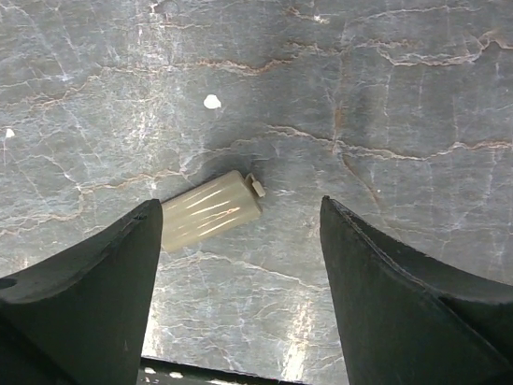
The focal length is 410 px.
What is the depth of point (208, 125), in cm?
17.8
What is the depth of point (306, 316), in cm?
20.6
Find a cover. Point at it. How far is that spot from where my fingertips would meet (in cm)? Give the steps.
Where the fingertips would meet: at (240, 208), depth ≈ 14.9 cm
Cover: at (209, 212), depth ≈ 18.6 cm
Forward = object depth - fingertip depth = 18.6 - 14.9 = 3.7 cm
Right of the fingertips ≈ -1.4 cm
Down from the fingertips ≈ 0.6 cm
Distance = sqrt(forward^2 + right^2 + down^2) = sqrt(3.7^2 + (-1.4)^2 + 0.6^2) = 4.0 cm
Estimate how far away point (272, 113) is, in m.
0.173
